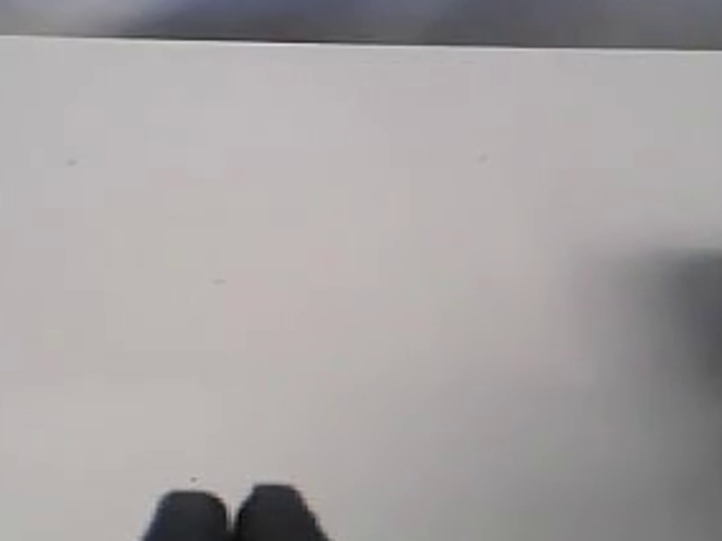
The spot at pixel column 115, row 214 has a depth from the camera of 0.524 m.
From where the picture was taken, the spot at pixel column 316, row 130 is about 0.601 m away.
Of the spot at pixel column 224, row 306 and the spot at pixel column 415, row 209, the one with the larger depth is the spot at pixel column 415, row 209.
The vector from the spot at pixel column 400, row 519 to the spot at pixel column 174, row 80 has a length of 0.336 m.
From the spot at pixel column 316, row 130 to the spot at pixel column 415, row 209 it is 0.085 m.
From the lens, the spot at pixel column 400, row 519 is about 0.380 m away.
